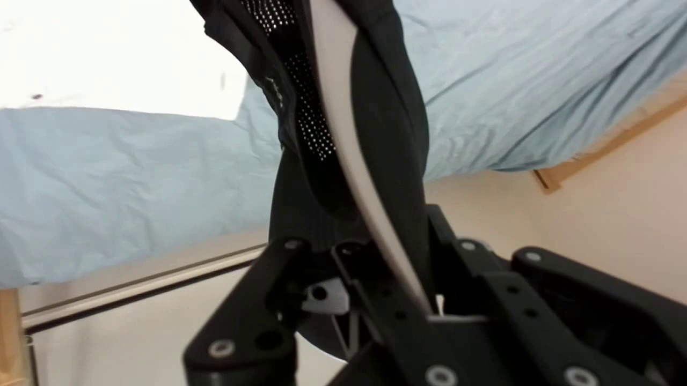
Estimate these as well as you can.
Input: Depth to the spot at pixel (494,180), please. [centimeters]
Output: 193.1cm.
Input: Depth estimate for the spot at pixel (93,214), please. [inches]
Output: 28.8in.
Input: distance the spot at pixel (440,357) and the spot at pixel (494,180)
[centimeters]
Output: 199.0cm.
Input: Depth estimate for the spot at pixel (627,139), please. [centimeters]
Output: 156.2cm.
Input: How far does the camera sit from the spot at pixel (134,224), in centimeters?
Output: 83.4cm.
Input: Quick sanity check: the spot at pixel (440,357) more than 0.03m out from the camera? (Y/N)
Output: Y.
